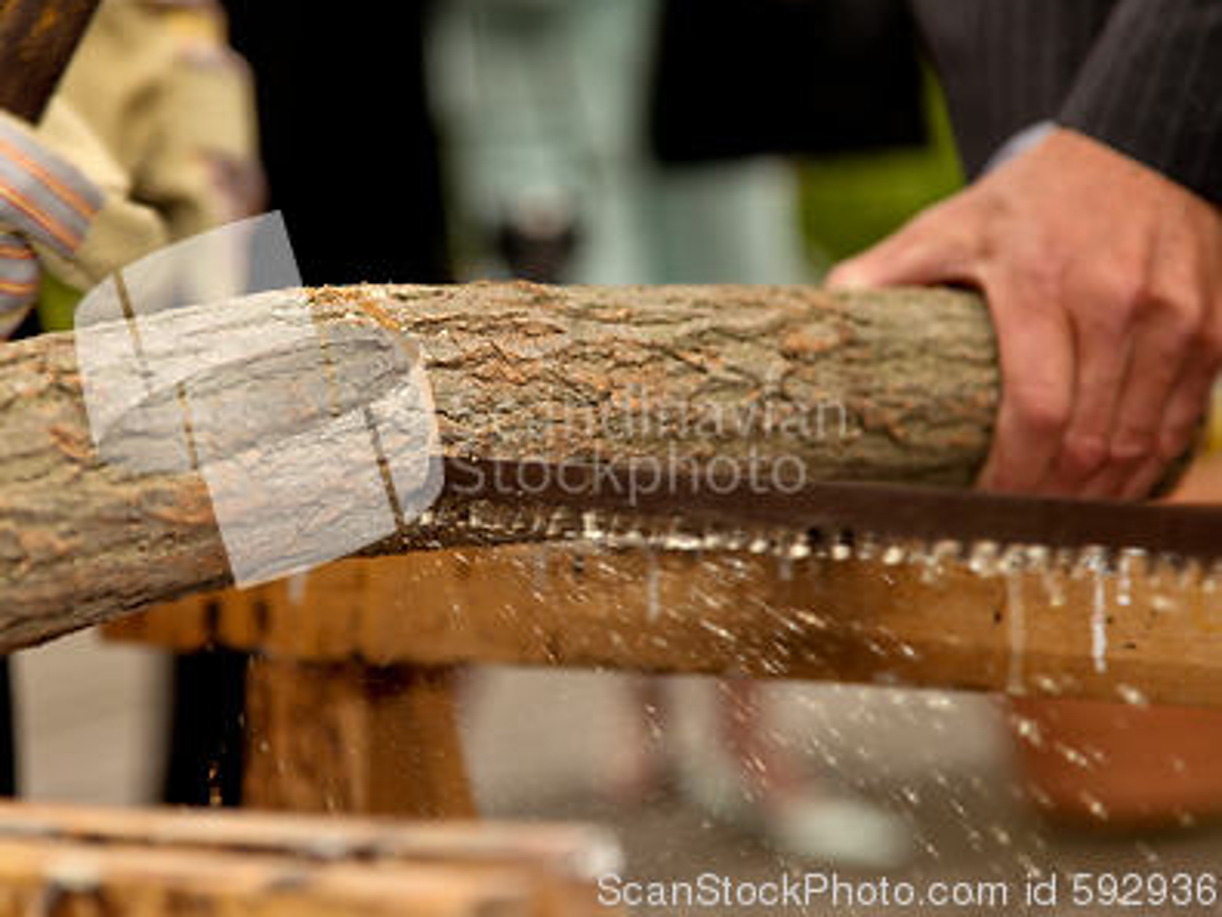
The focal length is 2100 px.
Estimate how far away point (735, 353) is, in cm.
97.4
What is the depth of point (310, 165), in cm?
141.2
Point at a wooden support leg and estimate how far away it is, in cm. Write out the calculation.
Location: (353, 739)
Edges: (248, 724), (461, 754)
Apparent size = sqrt((461 - 248)^2 + (754 - 724)^2) = 215 px
True size ≈ 10.0 cm
Depth = focal length * true size / apparent size = 2100 * 10.0 / 215 = 97.7 cm
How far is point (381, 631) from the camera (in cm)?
96.9
